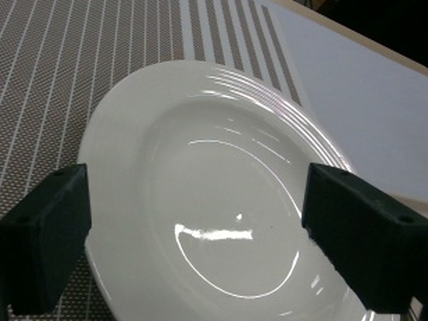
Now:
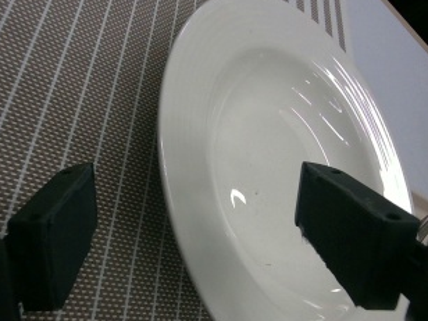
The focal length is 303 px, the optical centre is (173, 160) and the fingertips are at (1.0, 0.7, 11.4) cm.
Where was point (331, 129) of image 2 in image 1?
[275, 154]
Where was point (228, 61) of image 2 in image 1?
[152, 118]
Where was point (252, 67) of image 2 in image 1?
[181, 117]
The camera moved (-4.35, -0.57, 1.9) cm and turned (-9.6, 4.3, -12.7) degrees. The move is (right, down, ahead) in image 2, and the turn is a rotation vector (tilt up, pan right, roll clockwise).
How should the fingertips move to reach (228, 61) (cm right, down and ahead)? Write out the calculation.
In image 1: (152, 118)
Lens distortion: small
Without the rotation = (152, 118) rotated by (9.6, -4.3, 12.7) degrees = (144, 58)
Shift in x = 144 - 228 = -84 px
Pixels from centre = 144 - 173 = -29 px
Depth = (focal length × move right - pixels from centre × move ahead) / shift = (303 × (-4.35) - (-29) × 1.9) / (-84) = (-1318.05 - (-55.1)) / (-84) = -1262.95 / (-84) = 15.0 cm
Right of the camera = (x - centre x) × depth / focal length = (228 - 173) × 15.0 / 303 = 2.7 cm
Down from the camera = (y - centre y) × depth / focal length = (61 - 160) × 15.0 / 303 = -4.9 cm
Offset = (right, down, depth) - fingertips = (2.7, -4.9, 15.0) - (1.0, 0.7, 11.4) = (1.7, -5.6, 3.6) cm
Is that point where the fingertips would close? no
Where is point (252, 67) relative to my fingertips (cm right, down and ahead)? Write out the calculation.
In image 1: (181, 117)
Lens distortion: small
Without the rotation = (181, 117) rotated by (9.6, -4.3, 12.7) degrees = (174, 64)
Shift in x = 174 - 252 = -78 px
Pixels from centre = 174 - 173 = 1 px
Depth = (focal length × move right - pixels from centre × move ahead) / shift = (303 × (-4.35) - 1 × 1.9) / (-78) = (-1318.05 - 1.9) / (-78) = -1319.95 / (-78) = 16.9 cm
Right of the camera = (x - centre x) × depth / focal length = (252 - 173) × 16.9 / 303 = 4.4 cm
Down from the camera = (y - centre y) × depth / focal length = (67 - 160) × 16.9 / 303 = -5.2 cm
Offset = (right, down, depth) - fingertips = (4.4, -5.2, 16.9) - (1.0, 0.7, 11.4) = (3.4, -5.9, 5.5) cm
Is that point where the fingertips would close? no
